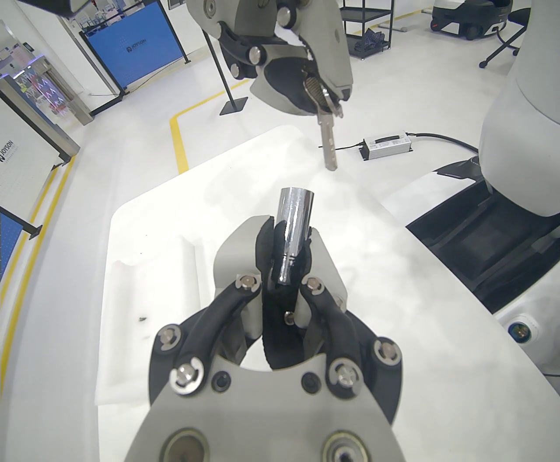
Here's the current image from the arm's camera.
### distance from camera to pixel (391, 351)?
0.2 feet

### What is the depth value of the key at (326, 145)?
0.4 feet

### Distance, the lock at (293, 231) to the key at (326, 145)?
0.2 feet

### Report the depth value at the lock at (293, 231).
0.4 feet

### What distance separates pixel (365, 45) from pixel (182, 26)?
11.7 feet

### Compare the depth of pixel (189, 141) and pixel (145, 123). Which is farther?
Pixel (145, 123)

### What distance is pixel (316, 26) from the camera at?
0.3 feet

